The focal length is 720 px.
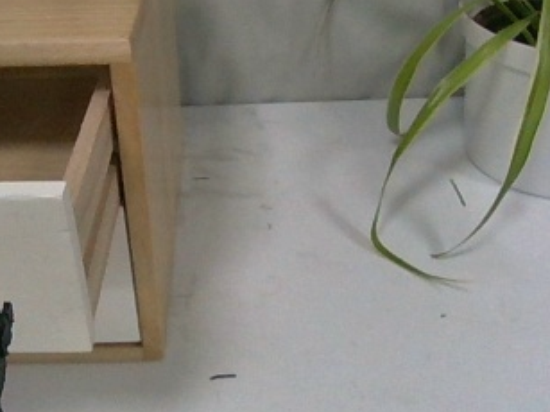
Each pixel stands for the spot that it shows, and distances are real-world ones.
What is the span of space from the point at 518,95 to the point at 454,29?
0.341 feet

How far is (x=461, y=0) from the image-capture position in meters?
0.576

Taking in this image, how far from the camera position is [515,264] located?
0.515 metres

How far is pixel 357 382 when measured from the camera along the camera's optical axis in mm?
426

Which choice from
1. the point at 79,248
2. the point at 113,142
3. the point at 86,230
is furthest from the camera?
the point at 113,142

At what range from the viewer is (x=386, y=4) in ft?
2.105

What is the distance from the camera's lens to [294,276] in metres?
0.500

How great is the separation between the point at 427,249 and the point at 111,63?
0.969 feet

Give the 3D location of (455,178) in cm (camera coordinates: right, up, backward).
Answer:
(14.7, 2.4, -60.1)

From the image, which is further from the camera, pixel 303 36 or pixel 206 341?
pixel 303 36

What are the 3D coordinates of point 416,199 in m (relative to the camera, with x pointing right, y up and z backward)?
(0.111, 0.006, -0.577)

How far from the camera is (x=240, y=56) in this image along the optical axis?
666mm

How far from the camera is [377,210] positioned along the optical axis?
21.83 inches

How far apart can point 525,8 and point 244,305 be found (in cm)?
30.9

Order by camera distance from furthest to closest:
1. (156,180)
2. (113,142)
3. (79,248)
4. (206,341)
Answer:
(206,341), (156,180), (113,142), (79,248)

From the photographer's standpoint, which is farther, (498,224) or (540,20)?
(498,224)

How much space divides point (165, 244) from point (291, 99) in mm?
306

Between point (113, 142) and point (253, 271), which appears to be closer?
point (113, 142)

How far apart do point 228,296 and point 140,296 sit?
9.4cm

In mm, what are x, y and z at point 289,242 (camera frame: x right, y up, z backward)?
(10, -26, -529)

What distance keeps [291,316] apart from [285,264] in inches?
2.01

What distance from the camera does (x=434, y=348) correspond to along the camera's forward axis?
17.75 inches

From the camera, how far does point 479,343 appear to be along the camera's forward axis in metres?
0.455
